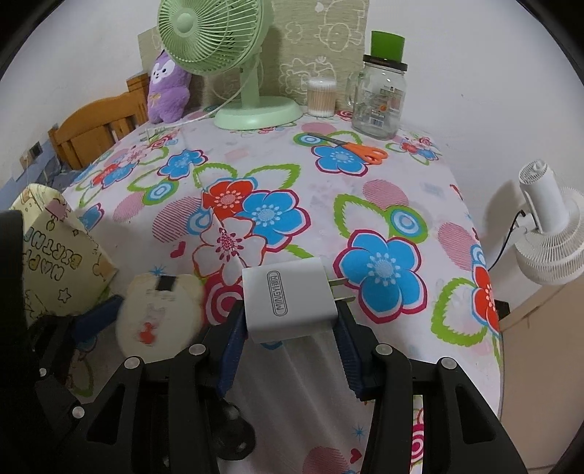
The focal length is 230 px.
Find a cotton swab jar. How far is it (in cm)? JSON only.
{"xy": [321, 88], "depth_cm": 33.1}
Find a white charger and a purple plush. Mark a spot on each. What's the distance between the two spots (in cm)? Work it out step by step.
White charger: pixel (288, 298), depth ≈ 11.0 cm
Purple plush: pixel (169, 94), depth ≈ 36.2 cm
Gap across the image ≈ 46.4 cm
Depth gap = 36.2 − 11.0 = 25.2 cm
Straight-line distance = √(gap across the image² + depth gap²) = √(46.4² + 25.2²) = 52.8 cm
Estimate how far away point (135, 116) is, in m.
0.476
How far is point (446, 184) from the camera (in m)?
0.249
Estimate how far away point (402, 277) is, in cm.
16.3
